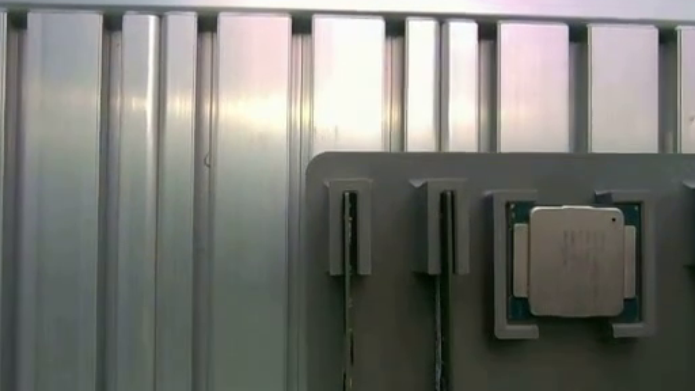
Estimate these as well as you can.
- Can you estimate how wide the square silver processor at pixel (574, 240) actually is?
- about 0.038m
